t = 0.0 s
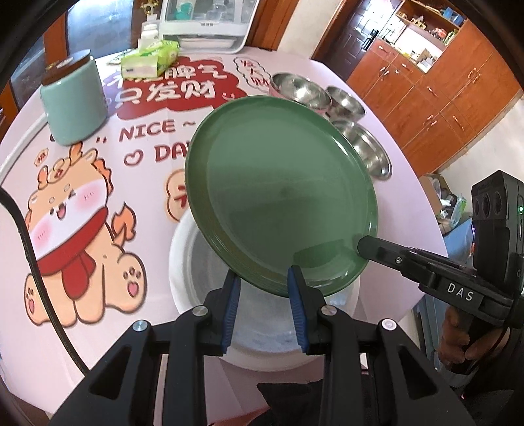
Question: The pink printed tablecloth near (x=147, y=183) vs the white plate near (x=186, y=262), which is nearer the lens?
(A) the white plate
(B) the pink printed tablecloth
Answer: A

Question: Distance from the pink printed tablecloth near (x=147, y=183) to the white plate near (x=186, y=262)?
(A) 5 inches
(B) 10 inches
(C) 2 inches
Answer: A

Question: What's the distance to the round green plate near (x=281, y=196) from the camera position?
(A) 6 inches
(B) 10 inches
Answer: A

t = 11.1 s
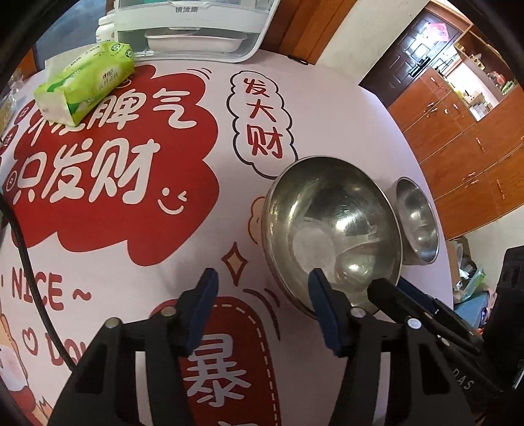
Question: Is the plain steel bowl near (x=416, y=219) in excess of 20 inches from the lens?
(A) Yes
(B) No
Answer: B

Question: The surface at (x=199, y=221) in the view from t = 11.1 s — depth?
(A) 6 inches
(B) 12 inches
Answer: A

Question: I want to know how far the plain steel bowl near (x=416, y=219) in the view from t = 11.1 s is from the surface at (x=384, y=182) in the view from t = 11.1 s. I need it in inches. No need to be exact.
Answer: 3 inches

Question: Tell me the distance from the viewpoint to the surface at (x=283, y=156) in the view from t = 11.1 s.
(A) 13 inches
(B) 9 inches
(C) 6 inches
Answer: B

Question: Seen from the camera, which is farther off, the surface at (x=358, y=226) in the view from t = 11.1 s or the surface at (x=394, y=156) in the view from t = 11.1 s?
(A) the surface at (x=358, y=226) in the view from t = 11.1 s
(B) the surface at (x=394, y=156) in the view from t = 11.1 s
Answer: B

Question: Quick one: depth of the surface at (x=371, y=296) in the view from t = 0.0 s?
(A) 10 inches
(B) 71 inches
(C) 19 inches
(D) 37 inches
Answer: A

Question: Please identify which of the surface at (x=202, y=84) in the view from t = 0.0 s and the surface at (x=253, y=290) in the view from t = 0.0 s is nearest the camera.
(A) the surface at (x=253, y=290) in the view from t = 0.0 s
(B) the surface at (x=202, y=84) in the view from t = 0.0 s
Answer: A

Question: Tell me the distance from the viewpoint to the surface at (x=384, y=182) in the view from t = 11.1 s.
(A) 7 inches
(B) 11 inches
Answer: B

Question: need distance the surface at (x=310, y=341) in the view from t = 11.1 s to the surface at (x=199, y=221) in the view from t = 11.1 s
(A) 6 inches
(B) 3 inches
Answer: A

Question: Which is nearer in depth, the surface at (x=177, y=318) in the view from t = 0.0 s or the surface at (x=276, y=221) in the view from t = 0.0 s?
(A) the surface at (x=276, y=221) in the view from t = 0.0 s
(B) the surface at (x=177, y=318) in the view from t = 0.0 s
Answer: B

